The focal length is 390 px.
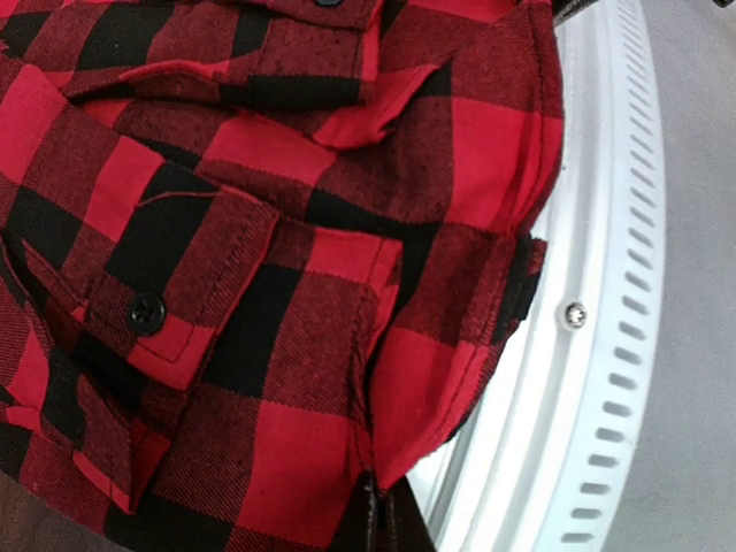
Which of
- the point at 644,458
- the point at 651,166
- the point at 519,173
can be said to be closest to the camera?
the point at 519,173

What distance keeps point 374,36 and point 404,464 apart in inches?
5.14

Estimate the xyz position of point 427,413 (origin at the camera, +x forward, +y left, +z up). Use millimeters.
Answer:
(84, -11, -28)

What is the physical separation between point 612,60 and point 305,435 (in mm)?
237

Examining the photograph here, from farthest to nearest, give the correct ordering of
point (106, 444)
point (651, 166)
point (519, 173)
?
point (651, 166) → point (519, 173) → point (106, 444)

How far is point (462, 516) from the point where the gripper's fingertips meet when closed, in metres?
0.043

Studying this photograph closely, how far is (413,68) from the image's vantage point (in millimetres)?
108

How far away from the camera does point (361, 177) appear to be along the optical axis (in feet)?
0.351

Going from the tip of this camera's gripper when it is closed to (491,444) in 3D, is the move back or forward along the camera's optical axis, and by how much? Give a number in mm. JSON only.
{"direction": "forward", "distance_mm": 27}

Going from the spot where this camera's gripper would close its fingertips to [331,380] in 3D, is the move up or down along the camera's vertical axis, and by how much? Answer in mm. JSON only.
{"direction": "up", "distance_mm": 30}

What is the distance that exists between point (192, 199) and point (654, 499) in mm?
220

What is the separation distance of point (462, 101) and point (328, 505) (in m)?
0.117

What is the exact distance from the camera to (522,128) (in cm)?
10.0

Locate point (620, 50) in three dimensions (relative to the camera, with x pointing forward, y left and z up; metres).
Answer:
(0.170, -0.146, 0.142)

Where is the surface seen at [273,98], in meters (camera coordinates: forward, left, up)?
(0.109, 0.033, 0.059)

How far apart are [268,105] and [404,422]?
0.331 feet

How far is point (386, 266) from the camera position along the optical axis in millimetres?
104

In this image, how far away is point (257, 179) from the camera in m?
0.104

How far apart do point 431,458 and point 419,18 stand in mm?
152

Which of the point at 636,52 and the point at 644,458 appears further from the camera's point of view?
the point at 636,52

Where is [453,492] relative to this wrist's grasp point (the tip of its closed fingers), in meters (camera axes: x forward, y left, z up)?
(0.022, -0.024, -0.015)

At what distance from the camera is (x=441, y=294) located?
0.323 feet

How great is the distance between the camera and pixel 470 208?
103 millimetres

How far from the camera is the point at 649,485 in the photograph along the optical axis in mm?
129

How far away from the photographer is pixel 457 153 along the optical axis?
0.327 ft

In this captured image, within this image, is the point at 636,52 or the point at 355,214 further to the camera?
the point at 636,52

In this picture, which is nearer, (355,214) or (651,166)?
(355,214)
